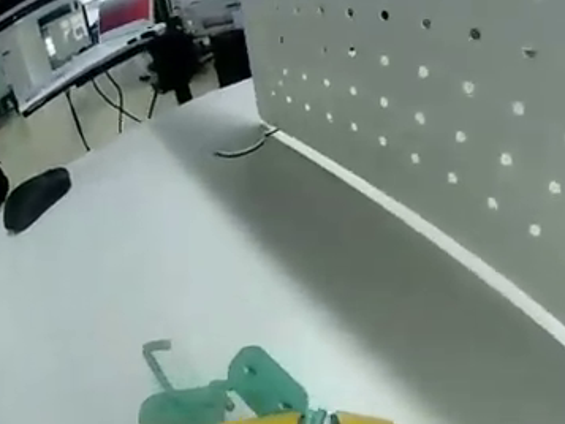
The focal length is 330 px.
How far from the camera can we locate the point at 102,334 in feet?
0.58

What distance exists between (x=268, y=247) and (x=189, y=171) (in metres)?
0.13

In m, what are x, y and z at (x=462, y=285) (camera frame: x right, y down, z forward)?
(0.101, 0.039, 0.165)

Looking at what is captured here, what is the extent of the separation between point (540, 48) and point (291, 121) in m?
0.21

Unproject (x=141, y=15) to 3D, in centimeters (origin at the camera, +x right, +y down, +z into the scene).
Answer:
(-24.4, -34.2, 46.3)

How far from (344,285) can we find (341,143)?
0.10m

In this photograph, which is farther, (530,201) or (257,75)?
(257,75)

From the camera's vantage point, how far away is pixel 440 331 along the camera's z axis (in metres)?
0.15

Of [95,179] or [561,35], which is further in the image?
[95,179]

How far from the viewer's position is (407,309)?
0.16 meters

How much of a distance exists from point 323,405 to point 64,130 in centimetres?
413.9

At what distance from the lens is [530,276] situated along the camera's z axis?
0.438ft

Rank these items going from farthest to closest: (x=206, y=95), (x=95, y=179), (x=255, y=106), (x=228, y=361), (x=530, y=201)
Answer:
(x=206, y=95) → (x=255, y=106) → (x=95, y=179) → (x=228, y=361) → (x=530, y=201)

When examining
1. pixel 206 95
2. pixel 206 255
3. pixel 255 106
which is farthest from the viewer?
pixel 206 95

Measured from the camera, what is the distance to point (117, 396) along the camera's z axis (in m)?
0.14

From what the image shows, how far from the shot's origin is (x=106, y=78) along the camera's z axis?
3608mm

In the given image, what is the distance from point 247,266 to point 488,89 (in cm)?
16.2

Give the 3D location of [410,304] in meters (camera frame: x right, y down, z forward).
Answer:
(0.068, 0.048, 0.163)

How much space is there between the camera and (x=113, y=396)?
145mm

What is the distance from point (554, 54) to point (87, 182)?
406 mm

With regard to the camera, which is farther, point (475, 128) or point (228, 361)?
point (228, 361)

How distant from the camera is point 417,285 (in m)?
0.17

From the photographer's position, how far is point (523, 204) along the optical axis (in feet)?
0.41
